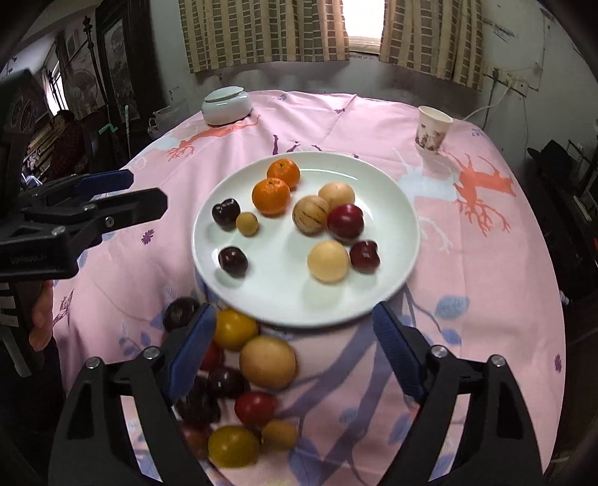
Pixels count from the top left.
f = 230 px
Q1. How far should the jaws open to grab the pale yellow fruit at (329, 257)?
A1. 1.5 inches

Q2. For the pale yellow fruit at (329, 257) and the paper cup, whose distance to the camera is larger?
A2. the paper cup

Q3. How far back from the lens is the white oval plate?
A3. 8.6 inches

